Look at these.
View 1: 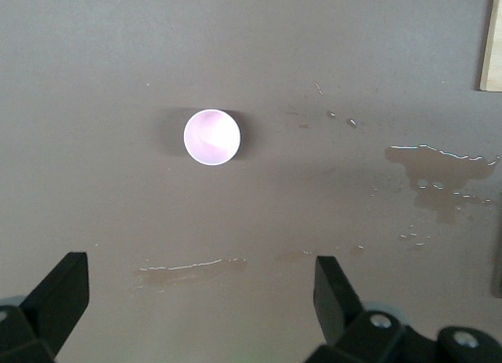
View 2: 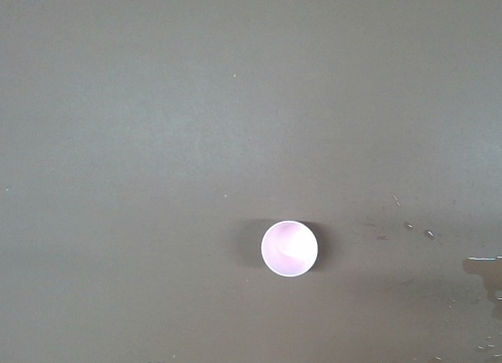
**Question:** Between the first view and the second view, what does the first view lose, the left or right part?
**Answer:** Left

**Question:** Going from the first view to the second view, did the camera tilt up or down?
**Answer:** Up

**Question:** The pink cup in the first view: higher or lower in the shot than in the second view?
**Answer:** Higher

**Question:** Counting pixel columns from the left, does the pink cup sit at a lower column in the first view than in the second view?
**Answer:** Yes

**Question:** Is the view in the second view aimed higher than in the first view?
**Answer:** Yes

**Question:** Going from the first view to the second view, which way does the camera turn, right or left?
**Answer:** Left

